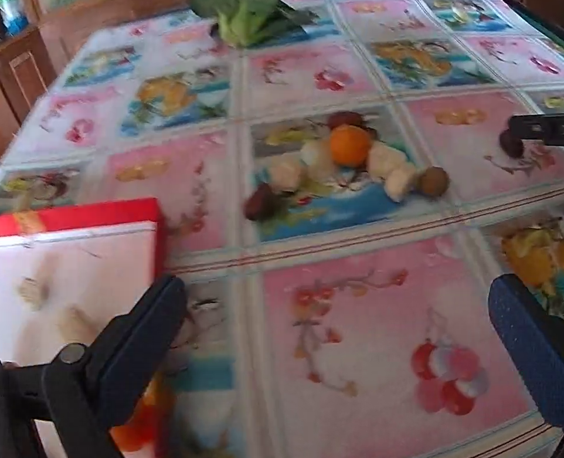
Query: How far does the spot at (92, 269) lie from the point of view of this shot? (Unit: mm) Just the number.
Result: 227
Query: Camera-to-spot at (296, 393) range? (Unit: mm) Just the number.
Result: 172
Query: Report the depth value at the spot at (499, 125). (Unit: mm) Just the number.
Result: 272
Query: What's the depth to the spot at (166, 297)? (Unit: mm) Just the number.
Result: 103
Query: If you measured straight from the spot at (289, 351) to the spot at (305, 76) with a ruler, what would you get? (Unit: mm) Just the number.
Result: 282
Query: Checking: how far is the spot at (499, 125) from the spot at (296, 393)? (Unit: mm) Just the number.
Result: 276
